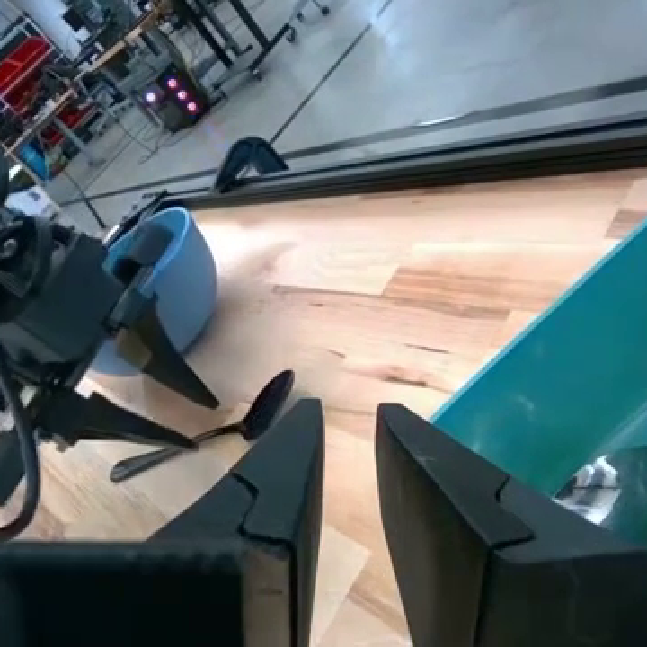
Seen from the camera, in which direction would pushing the metal utensil at 266,405 sideways never bring it nearer to the silver spoon at 622,493: left or right? -> left
With x increasing rightward in the image, would sorting the list [the metal utensil at 266,405, the silver spoon at 622,493] by descending x leave it unchanged? -> no
